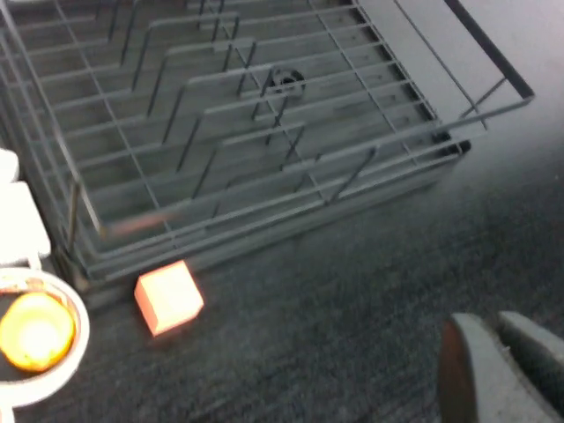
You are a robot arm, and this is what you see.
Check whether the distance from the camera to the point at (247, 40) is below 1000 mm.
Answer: yes
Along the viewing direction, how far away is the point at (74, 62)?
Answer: 503 mm
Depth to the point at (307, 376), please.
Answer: 440 mm
